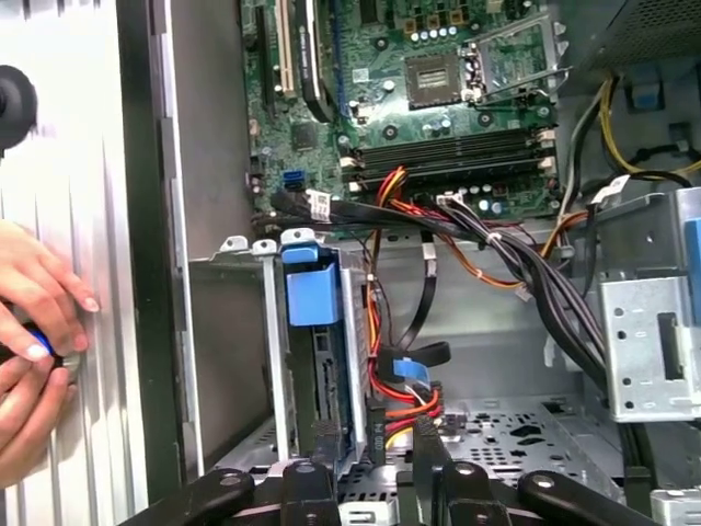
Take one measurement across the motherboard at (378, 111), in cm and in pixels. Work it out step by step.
True size ~ 24.4 cm
Endpoints: (249, 117), (552, 103)
Size in the image = sqrt((552 - 249)**2 + (117 - 103)**2) = 303 px
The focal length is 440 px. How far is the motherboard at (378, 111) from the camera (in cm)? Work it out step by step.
Depth = focal length * true size / size in the image = 440 * 24.4 / 303 = 35.4 cm
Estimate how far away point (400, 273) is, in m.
0.363
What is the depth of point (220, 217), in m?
0.304
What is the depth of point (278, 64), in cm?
36.3
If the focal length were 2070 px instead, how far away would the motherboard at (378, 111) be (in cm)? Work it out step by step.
Depth = focal length * true size / size in the image = 2070 * 24.4 / 303 = 166.7 cm
